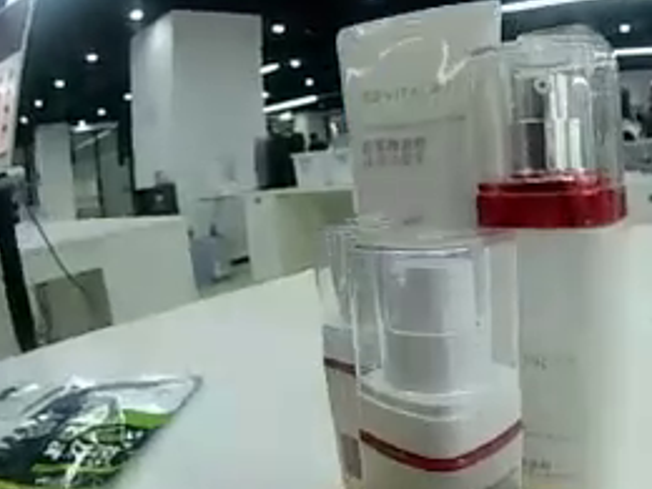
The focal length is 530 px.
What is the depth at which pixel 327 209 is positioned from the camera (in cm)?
346.7

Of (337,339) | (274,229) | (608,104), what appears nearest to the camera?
(608,104)

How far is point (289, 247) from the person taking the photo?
3638 mm

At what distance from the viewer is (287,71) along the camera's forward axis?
5351mm

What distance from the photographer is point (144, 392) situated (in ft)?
1.156

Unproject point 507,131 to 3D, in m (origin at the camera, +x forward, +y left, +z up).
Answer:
(0.133, -0.047, 0.031)

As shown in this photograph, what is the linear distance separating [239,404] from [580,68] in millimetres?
279

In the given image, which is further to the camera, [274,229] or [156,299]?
[274,229]

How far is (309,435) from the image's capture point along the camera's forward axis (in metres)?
0.275

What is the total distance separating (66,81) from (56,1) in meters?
1.618

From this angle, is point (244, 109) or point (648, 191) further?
point (244, 109)

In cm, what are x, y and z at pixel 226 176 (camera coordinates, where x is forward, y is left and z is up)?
(483.0, 92.6, 62.1)

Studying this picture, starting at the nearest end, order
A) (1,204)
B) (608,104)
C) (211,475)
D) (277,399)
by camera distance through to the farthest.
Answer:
1. (608,104)
2. (211,475)
3. (277,399)
4. (1,204)

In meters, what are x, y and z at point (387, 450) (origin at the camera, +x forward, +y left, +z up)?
(0.097, -0.011, -0.040)

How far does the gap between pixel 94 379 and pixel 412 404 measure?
0.366 meters

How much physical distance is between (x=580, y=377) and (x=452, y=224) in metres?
0.058

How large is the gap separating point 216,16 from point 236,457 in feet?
17.187

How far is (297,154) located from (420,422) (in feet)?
11.964

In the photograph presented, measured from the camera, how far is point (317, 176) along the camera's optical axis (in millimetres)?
3445

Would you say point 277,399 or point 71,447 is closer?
point 71,447

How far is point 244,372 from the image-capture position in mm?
378

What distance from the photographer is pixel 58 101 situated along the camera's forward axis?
5433mm

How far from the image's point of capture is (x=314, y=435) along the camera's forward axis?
0.274m
